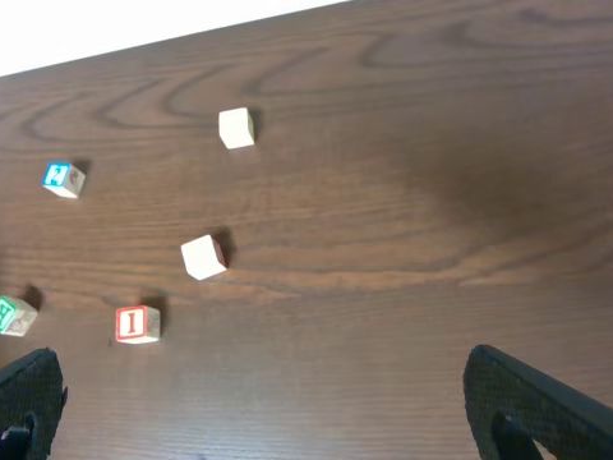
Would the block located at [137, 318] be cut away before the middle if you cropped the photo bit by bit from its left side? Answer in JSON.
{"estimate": "yes"}

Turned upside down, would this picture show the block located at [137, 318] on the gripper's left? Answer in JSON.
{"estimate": "no"}

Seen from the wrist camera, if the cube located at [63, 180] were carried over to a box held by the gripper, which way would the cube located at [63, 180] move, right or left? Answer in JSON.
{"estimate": "right"}

